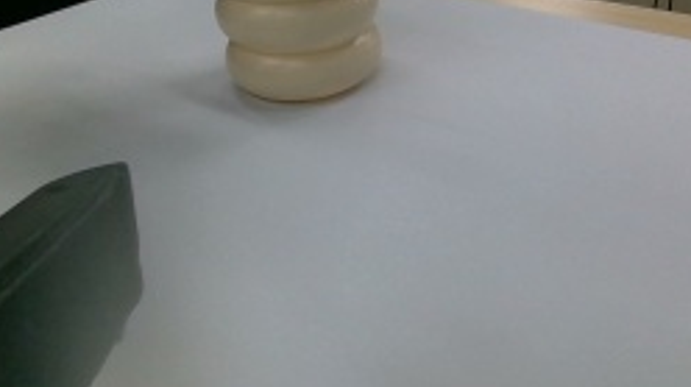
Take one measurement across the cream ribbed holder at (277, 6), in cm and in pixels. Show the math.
Actual span: about 9.6 cm
Opposite edges: (216, 10), (377, 0)
Apparent span = sqrt((377 - 216)^2 + (10 - 0)^2) = 161 px
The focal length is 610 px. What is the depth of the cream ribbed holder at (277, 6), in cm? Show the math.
Depth = focal length * actual span / apparent span = 610 * 9.6 / 161 = 36.4 cm
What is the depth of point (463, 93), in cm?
36.9
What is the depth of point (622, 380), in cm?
19.6
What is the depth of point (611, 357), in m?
0.204
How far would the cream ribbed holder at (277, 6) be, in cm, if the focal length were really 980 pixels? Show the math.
Depth = focal length * actual span / apparent span = 980 * 9.6 / 161 = 58.4 cm
